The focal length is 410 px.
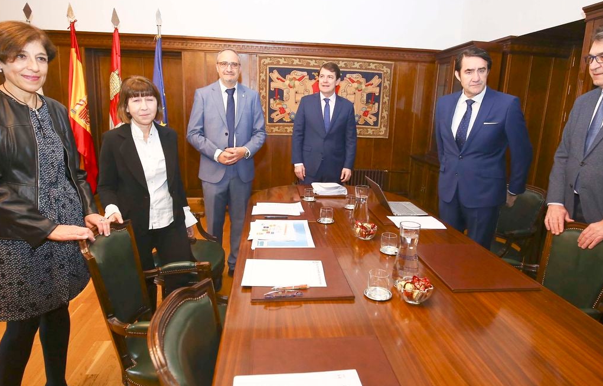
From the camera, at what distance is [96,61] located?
546cm

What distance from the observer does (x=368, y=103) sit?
214 inches

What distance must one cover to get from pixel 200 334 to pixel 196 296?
0.11 m

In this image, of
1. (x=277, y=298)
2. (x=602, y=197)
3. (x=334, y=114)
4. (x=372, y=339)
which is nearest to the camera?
(x=372, y=339)

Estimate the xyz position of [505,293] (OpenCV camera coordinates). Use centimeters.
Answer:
(71, 35, 135)

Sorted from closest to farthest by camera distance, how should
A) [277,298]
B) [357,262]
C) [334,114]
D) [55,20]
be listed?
[277,298] → [357,262] → [334,114] → [55,20]

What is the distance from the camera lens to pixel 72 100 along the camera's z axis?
4546mm

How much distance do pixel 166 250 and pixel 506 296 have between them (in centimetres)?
170

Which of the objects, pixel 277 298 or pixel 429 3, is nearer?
pixel 277 298

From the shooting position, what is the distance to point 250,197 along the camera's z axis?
3.05m

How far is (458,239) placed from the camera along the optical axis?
1931 mm

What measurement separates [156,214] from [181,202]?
175 millimetres

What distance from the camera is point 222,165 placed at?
3.18 meters

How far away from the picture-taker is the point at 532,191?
2807 millimetres

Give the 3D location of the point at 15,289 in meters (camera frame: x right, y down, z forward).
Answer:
(-1.10, 0.37, 1.63)

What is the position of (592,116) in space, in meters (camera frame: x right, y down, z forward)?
(1.49, -0.39, 1.99)

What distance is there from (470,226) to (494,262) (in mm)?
1019

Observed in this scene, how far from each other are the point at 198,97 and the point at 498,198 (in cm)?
231

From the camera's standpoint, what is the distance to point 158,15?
4515 mm

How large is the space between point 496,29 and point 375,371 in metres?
4.76

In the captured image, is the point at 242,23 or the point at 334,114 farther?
the point at 242,23

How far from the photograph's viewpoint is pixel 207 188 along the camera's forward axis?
324cm

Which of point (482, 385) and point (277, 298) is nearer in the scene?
point (482, 385)
